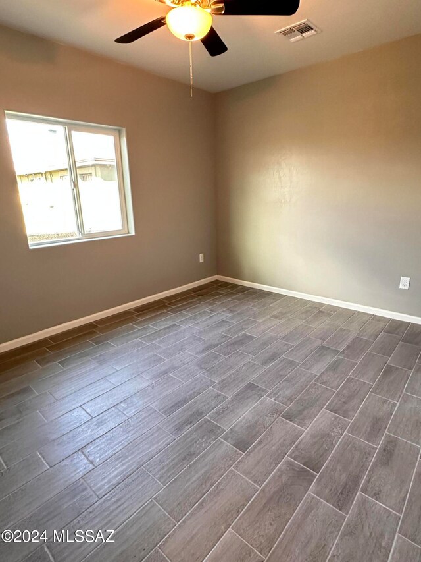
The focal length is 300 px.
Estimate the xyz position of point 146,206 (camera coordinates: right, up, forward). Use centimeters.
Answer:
(-77, 89, 362)

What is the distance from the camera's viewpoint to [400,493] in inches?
54.5

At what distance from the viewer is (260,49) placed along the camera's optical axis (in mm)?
2822

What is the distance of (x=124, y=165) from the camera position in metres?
3.39

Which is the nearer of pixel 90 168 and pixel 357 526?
pixel 357 526

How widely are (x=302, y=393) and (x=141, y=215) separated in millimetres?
2612

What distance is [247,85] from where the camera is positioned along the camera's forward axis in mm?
3816

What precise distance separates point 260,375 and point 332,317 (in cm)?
145

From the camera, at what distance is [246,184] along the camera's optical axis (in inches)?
163

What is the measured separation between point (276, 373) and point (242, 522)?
1147 millimetres

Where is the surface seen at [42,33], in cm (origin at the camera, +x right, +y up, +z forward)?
(-139, 204, 250)

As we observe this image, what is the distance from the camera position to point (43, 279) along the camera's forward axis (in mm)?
2877

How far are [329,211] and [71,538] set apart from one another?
3485mm

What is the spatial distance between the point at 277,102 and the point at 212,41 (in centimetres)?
189

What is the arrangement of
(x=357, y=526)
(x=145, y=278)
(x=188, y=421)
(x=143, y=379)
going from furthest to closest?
1. (x=145, y=278)
2. (x=143, y=379)
3. (x=188, y=421)
4. (x=357, y=526)

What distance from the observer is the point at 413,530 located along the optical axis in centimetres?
123

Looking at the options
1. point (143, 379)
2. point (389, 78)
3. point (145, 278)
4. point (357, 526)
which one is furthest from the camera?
point (145, 278)

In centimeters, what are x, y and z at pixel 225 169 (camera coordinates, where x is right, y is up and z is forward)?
(22, 159, 432)

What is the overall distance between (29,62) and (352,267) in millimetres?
3647

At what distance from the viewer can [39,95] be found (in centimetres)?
261

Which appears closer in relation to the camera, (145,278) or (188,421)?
(188,421)

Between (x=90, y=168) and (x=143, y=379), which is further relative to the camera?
(x=90, y=168)

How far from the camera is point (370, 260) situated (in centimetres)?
328
